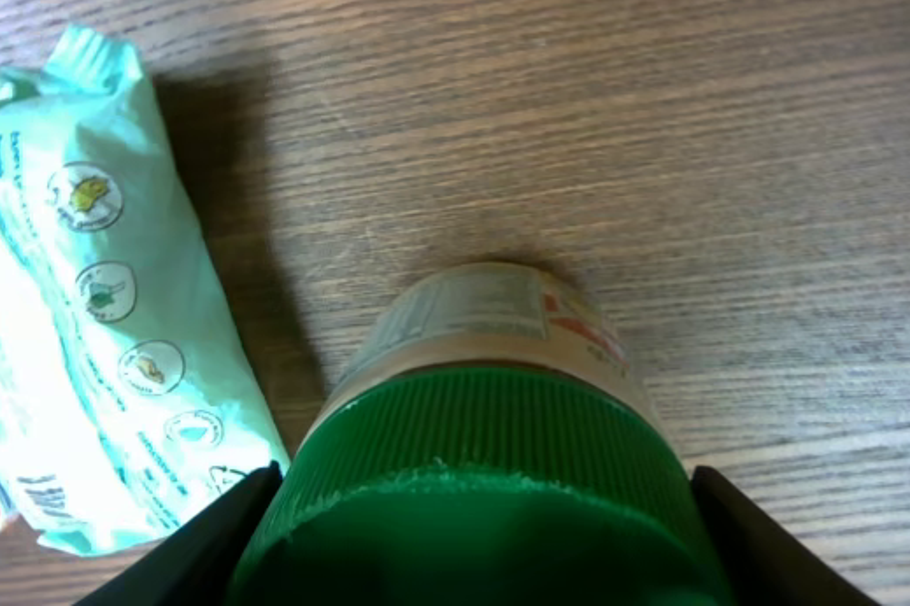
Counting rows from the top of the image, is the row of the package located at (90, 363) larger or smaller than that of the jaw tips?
smaller
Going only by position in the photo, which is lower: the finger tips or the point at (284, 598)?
the point at (284, 598)
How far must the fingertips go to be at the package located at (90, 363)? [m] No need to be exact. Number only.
0.09
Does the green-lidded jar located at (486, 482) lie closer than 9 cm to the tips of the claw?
yes
